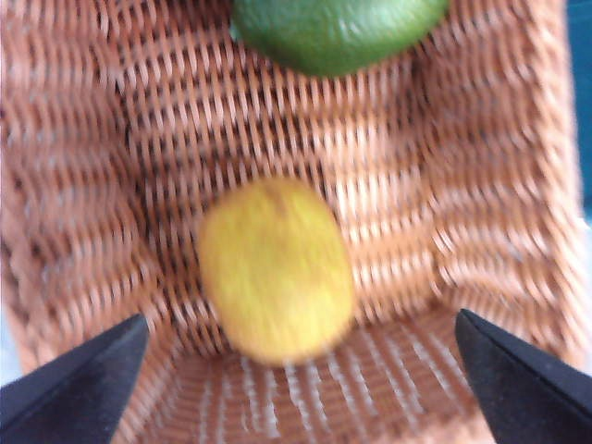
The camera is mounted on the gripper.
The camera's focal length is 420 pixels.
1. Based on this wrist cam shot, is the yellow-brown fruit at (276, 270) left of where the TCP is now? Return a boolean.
true
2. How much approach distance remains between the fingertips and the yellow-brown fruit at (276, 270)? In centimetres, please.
roughly 2.7 cm
